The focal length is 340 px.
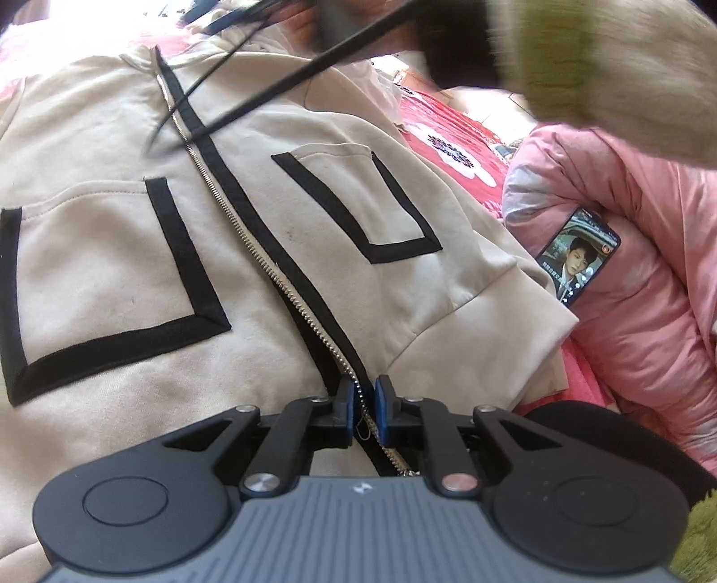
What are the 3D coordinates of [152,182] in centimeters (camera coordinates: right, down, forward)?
(-13.6, -8.2, 17.6)

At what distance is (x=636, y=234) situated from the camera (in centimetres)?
32.2

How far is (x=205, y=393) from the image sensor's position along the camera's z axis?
0.408 ft

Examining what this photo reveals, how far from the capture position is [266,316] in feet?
0.527

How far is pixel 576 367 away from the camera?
350 millimetres

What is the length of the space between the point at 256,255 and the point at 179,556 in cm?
15.3

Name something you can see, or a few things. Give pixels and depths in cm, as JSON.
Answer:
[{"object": "pink quilted coat", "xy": [628, 278], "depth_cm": 32.4}, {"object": "lit phone", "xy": [578, 256], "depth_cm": 34.3}]

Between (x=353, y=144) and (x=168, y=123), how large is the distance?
6.72 inches

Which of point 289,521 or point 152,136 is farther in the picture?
point 152,136

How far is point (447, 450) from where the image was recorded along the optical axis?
72mm

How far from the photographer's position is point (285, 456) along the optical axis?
0.232ft

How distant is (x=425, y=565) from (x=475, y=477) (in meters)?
0.026

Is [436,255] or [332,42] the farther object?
[436,255]

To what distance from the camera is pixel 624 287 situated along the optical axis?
0.329 m

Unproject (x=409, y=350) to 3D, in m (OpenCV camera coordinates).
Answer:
(0.029, 0.025, 0.196)

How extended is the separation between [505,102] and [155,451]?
1604mm

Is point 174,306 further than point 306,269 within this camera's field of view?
No

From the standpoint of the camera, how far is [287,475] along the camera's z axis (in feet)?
0.208
